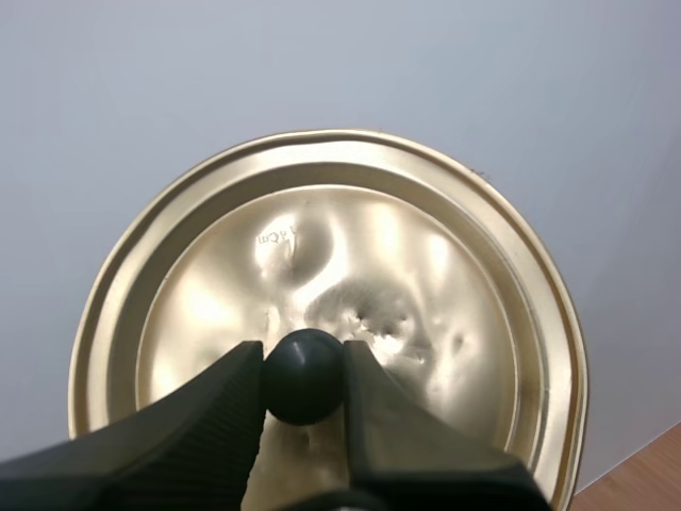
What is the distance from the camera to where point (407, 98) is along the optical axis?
395 millimetres

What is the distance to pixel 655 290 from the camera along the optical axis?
449 millimetres

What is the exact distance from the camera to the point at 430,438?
0.06 metres

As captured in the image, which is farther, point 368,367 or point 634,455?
point 634,455

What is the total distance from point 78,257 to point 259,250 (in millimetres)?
340

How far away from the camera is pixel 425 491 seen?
0.05 metres

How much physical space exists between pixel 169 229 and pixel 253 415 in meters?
0.07

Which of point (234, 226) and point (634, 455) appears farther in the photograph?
point (634, 455)

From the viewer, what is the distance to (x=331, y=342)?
0.396ft

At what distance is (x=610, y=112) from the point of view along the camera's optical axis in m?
0.40

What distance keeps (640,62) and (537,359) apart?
1.323ft

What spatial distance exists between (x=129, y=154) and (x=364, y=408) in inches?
15.27

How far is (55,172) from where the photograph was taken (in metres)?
0.38

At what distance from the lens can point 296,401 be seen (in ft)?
0.38

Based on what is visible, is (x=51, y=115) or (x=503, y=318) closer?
(x=503, y=318)

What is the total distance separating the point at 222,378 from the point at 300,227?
2.62 inches

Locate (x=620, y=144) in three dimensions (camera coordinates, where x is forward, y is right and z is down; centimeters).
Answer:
(40.1, 26.7, -10.8)

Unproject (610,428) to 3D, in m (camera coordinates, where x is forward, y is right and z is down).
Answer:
(0.512, 0.328, 0.218)

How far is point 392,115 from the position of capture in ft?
1.30

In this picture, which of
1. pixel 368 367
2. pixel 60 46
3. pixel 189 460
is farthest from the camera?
pixel 60 46

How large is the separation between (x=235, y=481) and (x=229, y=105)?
355 millimetres

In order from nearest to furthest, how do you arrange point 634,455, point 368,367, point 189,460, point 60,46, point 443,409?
point 189,460 < point 368,367 < point 443,409 < point 60,46 < point 634,455

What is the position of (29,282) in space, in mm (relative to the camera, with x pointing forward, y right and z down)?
(397, -309, 27)
